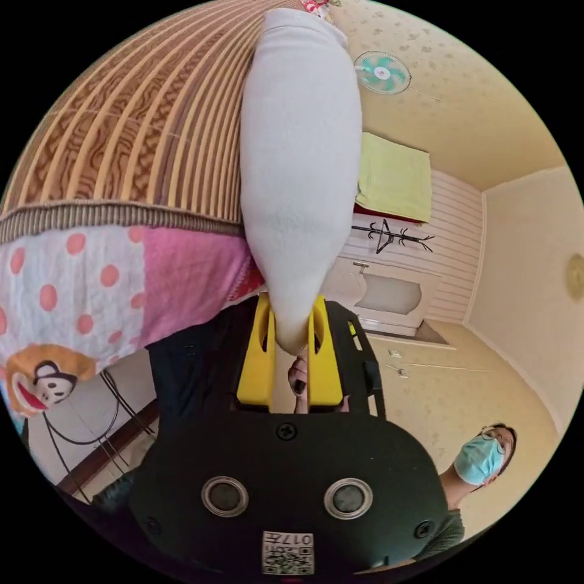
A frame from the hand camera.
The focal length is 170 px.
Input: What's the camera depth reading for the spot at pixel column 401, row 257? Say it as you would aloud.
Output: One hundred ninety-nine centimetres.
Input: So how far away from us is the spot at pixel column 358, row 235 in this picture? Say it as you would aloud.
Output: Two hundred six centimetres.
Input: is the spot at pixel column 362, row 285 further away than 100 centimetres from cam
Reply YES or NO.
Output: YES.
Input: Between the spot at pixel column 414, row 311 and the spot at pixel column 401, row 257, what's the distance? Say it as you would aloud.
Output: Eighty-five centimetres.
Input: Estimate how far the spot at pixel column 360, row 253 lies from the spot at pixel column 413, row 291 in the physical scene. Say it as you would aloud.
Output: Ninety-five centimetres.
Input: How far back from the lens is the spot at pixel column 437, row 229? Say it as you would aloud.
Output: One hundred seventy-six centimetres.
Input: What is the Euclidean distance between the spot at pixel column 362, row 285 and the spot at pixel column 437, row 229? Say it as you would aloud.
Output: One hundred thirty-eight centimetres.
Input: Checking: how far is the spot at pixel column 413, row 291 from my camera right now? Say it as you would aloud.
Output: Two hundred seven centimetres.
